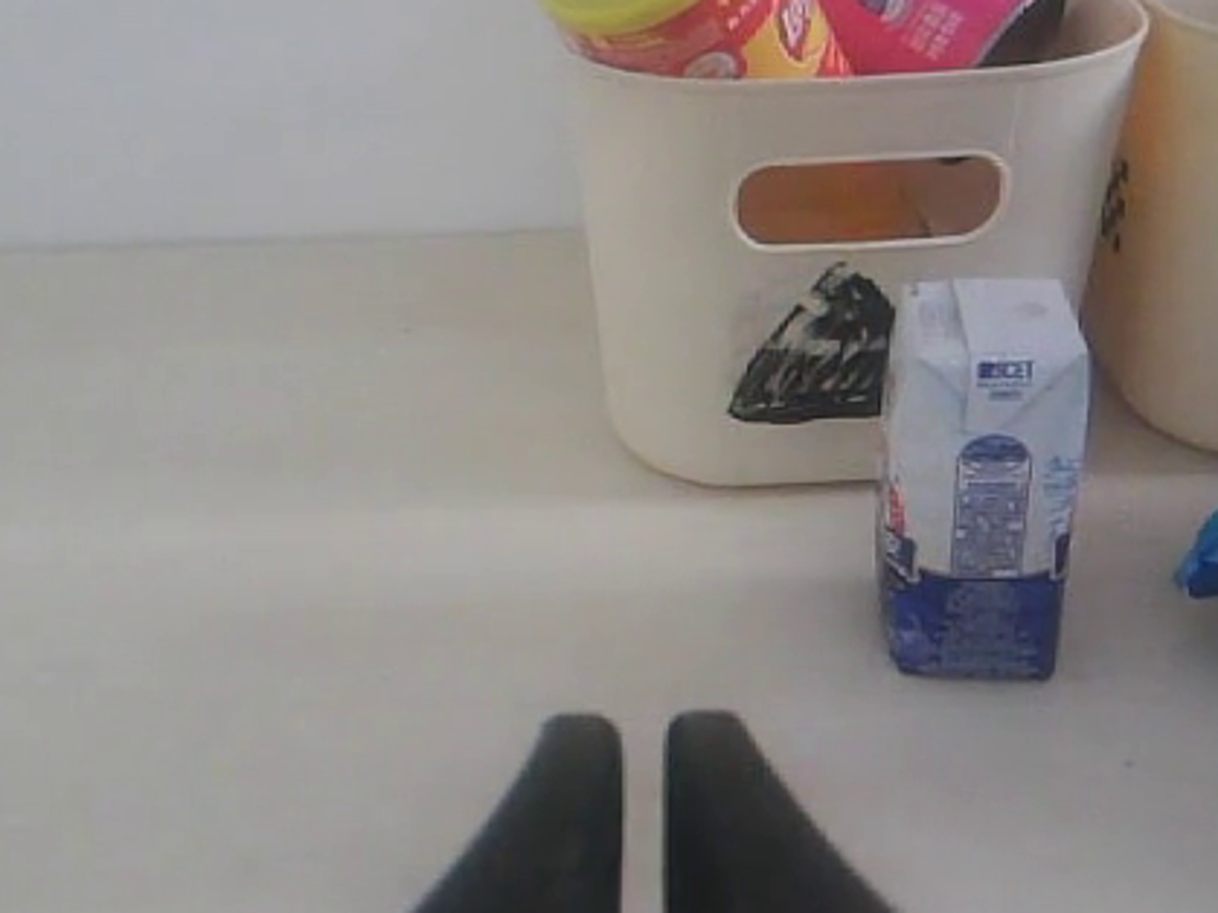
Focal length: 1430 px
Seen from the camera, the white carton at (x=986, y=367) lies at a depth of 34.6 centimeters.
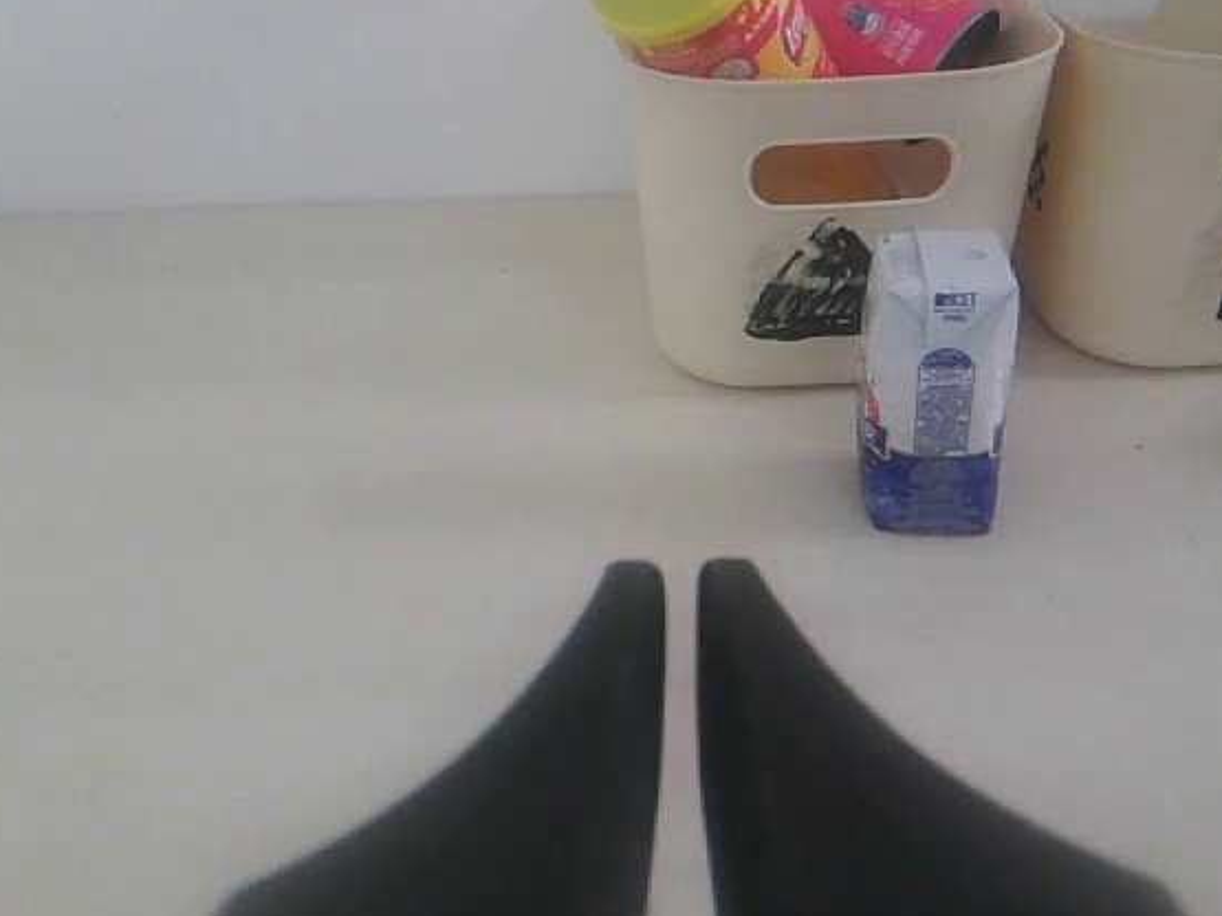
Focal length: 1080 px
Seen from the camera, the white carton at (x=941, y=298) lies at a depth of 34.6 centimeters.
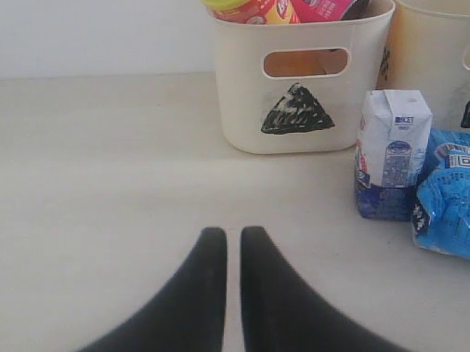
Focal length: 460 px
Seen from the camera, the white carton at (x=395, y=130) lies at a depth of 32.9 centimeters.
